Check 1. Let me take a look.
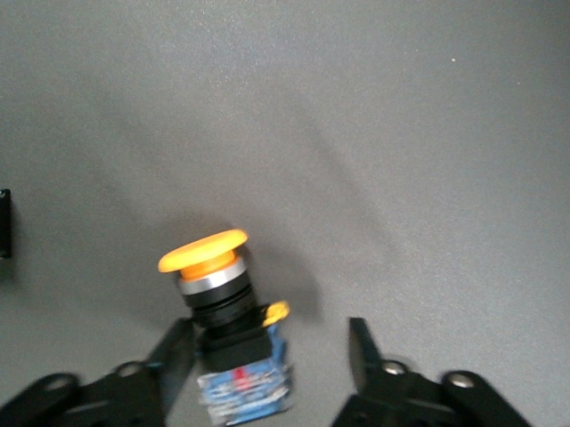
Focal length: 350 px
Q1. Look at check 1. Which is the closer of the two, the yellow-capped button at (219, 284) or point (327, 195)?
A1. The yellow-capped button at (219, 284) is closest.

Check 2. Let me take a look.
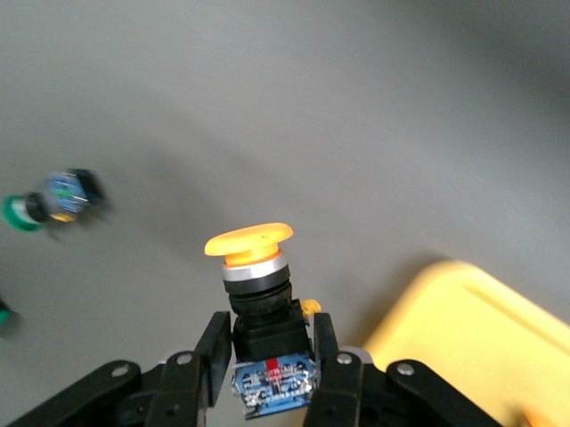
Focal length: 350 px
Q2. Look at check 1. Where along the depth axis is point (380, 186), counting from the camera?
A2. 17.9 cm or so.

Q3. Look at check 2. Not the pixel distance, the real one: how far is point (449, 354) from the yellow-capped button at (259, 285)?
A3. Somewhere around 27.3 cm.

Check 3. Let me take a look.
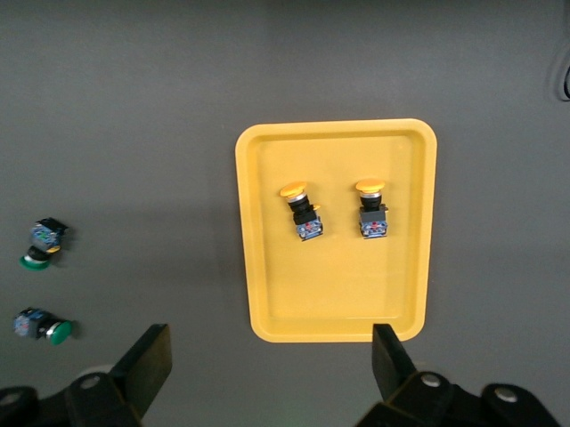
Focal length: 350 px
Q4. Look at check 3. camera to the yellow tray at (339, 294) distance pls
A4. It's roughly 54.6 cm from the lens.

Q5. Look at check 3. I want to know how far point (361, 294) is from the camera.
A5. I'd say 54.4 cm.

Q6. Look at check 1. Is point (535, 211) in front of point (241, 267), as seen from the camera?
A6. nope

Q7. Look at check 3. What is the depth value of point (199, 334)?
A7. I'd say 58.5 cm.

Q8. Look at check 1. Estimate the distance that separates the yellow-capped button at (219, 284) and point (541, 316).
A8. About 18.1 cm.

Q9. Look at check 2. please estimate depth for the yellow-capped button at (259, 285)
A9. I'd estimate 14.1 cm.

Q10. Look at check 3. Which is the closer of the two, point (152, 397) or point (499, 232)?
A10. Going with point (152, 397).

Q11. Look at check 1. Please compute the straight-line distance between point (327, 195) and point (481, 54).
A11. Approximately 11.2 cm.

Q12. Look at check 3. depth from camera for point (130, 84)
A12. Around 47.8 cm.

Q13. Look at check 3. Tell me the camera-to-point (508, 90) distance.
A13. That's 45.2 cm.

